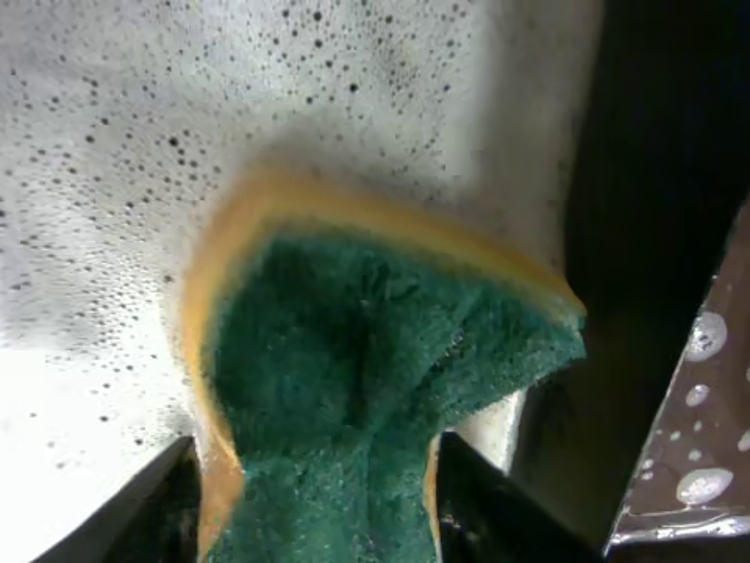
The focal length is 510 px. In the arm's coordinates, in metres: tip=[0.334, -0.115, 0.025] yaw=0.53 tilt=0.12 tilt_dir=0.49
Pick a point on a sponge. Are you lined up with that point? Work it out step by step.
Sponge: at (367, 360)
Spot straight below the gripper: (317, 462)
Error right in the picture ≈ 0.009 m
Error up in the picture ≈ 0.020 m
Picture right, in the arm's axes = (cos(yaw), sin(yaw)) = (cos(0.53), sin(0.53)) = (0.863, 0.506)
Picture up, in the arm's axes = (-sin(yaw), cos(yaw)) = (-0.506, 0.863)
Move = error right * picture right + error up * picture up = 0.009 * (0.863, 0.506) + 0.020 * (-0.506, 0.863) = (-0.002, 0.022) m
Target = tip + move = (0.334, -0.115) + (-0.002, 0.022) = (0.332, -0.093) m
Distance to move = sqrt((-0.002)^2 + 0.022^2) = 0.022 m
Lined up (within 0.02 m)? 0.022 >= 0.02, so no
